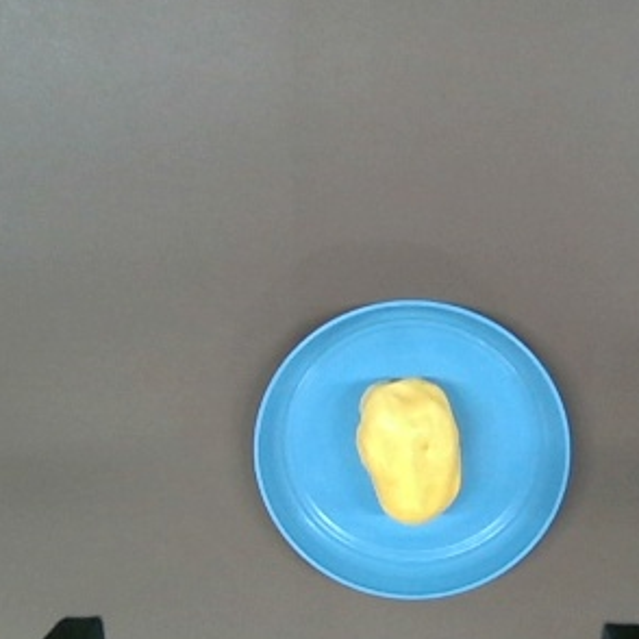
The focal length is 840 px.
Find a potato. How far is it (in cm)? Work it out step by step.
Position in the image: (411, 450)
Endpoints: (409, 379), (409, 522)
Apparent size = 522 - 379 = 143 px
Actual size: about 8.6 cm
Depth = focal length * actual size / apparent size = 840 * 8.6 / 143 = 50.5 cm
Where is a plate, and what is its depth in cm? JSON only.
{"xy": [305, 466], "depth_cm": 54.5}
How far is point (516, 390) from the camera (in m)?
0.53
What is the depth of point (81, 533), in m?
0.57
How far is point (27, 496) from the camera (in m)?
0.56
